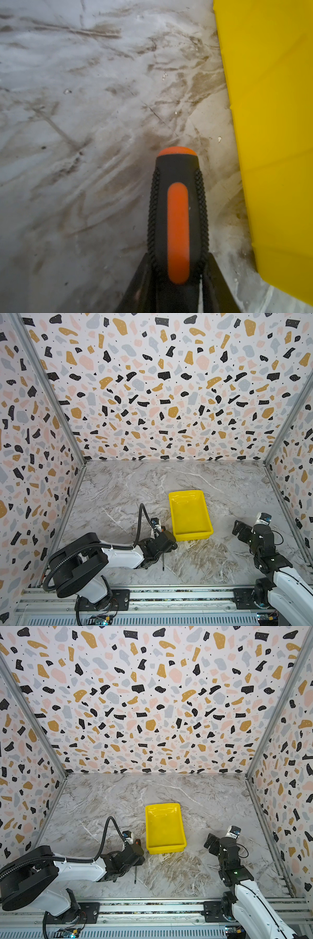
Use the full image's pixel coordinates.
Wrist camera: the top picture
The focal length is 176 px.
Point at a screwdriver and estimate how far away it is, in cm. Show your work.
Position in the image: (179, 217)
Edges: (147, 229), (207, 229)
Span in the image = 207 - 147 = 60 px
Physical span ≈ 2.8 cm
Distance = focal length · physical span / span in the image = 176 · 2.8 / 60 = 8.2 cm
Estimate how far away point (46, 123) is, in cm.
10.0
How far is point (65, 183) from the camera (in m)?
0.096
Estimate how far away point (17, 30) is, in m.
0.107
